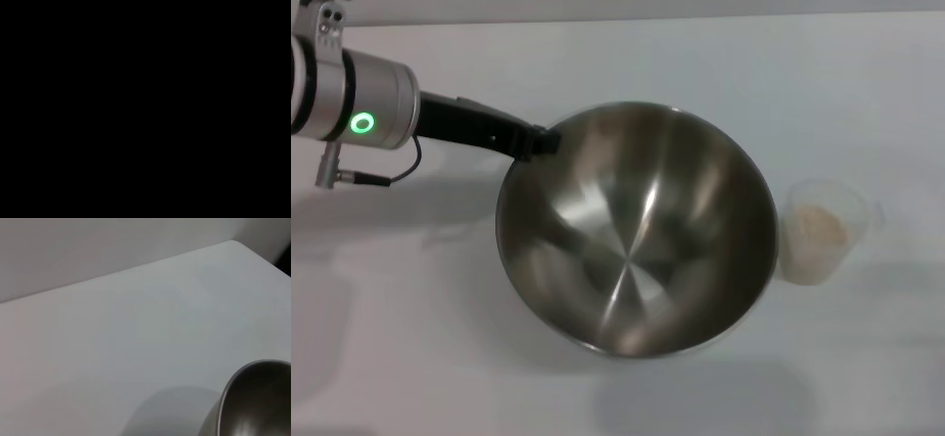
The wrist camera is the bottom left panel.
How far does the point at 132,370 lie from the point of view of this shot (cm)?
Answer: 35.6
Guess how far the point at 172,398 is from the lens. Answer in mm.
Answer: 343
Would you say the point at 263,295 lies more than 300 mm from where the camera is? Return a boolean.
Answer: true
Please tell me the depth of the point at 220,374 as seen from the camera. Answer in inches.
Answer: 15.5
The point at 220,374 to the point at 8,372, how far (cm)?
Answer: 27.3
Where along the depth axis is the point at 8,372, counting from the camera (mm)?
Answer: 309
